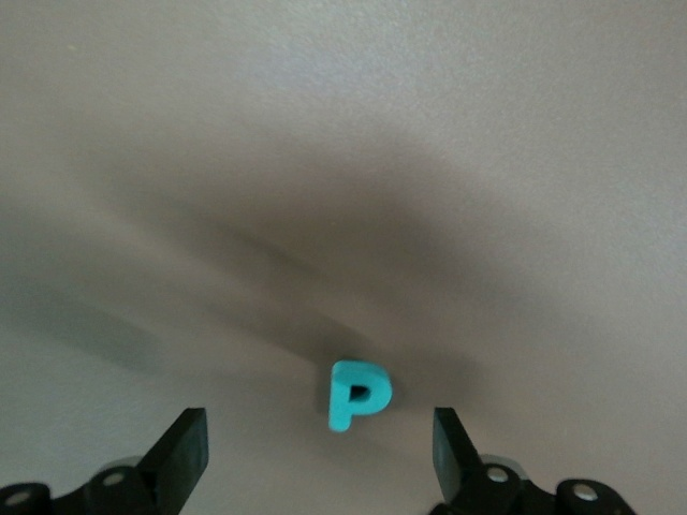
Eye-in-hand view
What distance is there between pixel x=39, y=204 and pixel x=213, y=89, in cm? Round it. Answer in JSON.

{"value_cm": 8}

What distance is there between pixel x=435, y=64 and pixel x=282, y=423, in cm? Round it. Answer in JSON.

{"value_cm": 16}

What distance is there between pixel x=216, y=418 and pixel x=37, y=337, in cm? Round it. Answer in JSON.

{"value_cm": 8}

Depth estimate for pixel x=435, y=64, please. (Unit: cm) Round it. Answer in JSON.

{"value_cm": 14}

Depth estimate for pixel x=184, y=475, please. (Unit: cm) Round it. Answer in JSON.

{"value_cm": 13}

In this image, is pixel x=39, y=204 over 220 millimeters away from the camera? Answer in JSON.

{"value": false}

